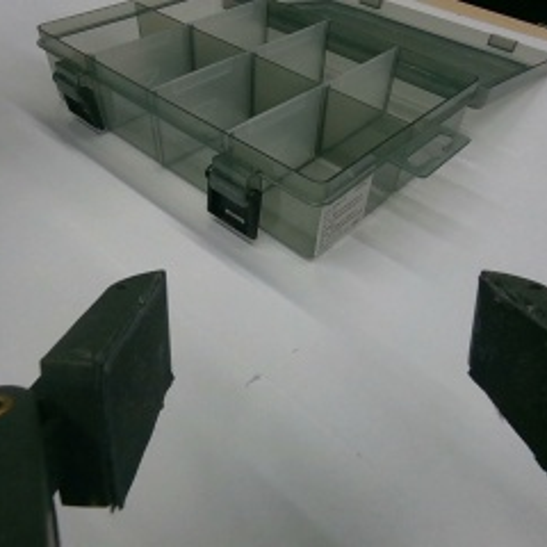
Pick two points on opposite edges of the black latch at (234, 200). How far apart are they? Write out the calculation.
Physical size ≈ 2.6 cm
Edge pixels: (207, 182), (258, 216)
Size in pixels = √((258 − 207)² + (216 − 182)²) = 61 px
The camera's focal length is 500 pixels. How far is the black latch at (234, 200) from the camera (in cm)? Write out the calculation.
Distance from the camera = focal length × physical size ÷ size in pixels = 500 × 2.6 ÷ 61 = 21.3 cm
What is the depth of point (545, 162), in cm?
27.0
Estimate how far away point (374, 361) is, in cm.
17.5
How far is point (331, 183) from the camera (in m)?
0.179
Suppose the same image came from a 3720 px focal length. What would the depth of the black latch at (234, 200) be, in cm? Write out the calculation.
Distance from the camera = focal length × physical size ÷ size in pixels = 3720 × 2.6 ÷ 61 = 158.6 cm
